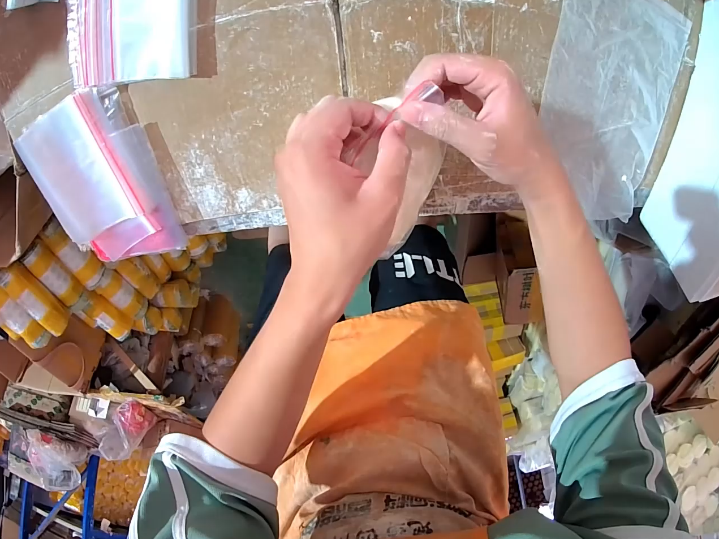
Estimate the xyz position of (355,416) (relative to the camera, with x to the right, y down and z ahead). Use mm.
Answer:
(-4, 187, 414)

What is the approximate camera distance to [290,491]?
1.306ft

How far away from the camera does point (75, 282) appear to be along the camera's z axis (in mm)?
682

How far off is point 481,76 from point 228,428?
0.322 meters

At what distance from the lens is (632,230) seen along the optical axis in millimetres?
552

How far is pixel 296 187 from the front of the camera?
19.5 cm

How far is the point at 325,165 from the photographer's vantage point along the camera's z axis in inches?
7.34

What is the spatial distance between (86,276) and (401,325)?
80.1 centimetres

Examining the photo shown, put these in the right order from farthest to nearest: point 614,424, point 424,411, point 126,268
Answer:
point 126,268 → point 424,411 → point 614,424

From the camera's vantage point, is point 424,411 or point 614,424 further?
point 424,411

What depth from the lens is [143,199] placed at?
0.362m

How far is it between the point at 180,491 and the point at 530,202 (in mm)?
376

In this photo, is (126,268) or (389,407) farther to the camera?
(126,268)

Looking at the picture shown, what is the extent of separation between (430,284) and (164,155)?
415mm

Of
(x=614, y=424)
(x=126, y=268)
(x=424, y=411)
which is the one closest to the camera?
(x=614, y=424)

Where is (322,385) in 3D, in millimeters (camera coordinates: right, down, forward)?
(-49, 155, 444)

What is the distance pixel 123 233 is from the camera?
388 mm

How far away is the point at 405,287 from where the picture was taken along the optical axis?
1.781 feet

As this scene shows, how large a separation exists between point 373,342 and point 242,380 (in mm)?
240

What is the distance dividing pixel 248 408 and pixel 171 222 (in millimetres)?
280

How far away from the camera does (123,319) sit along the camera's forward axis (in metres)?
0.902

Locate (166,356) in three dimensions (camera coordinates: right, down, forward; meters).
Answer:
(-0.663, 0.301, 1.038)
